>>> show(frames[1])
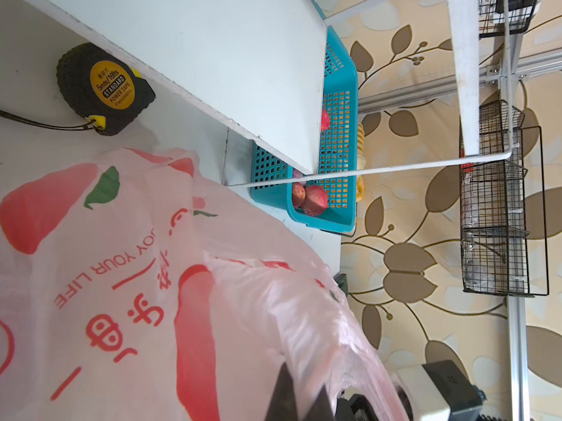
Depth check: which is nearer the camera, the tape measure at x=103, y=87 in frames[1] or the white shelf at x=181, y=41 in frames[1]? The white shelf
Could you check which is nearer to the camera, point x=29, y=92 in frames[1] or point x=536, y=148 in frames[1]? Point x=29, y=92 in frames[1]
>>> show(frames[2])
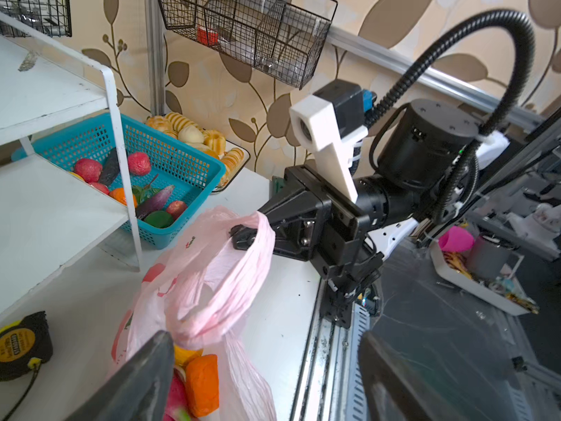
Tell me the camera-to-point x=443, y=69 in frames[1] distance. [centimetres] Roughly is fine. Roughly 71 centimeters
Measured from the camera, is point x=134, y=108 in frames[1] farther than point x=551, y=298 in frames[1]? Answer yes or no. No
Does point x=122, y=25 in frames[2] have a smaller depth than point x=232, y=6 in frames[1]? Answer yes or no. No
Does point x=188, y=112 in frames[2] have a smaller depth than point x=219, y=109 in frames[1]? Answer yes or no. No
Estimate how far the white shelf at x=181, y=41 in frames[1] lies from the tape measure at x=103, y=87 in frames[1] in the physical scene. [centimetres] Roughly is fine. Roughly 13 centimeters
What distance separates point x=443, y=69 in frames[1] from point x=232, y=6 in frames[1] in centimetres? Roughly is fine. Roughly 69 centimeters
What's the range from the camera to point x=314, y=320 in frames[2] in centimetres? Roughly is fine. Roughly 51 centimeters
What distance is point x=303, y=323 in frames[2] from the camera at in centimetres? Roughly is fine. Roughly 50 centimeters
